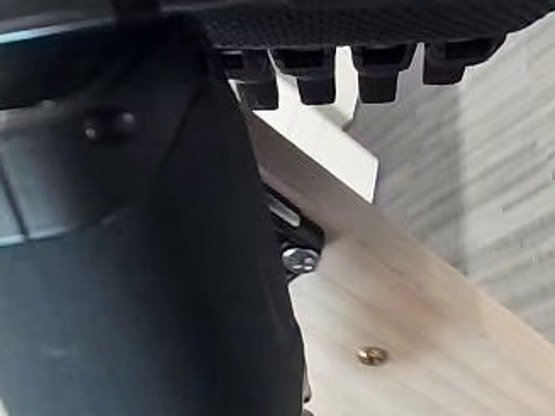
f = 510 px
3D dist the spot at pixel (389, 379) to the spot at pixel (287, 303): 9.8cm
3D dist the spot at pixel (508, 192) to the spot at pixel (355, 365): 119.2cm
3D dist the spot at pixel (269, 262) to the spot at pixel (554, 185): 121.0cm
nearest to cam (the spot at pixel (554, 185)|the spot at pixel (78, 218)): the spot at pixel (78, 218)
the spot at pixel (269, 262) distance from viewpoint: 7.2cm
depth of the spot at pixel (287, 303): 7.8cm
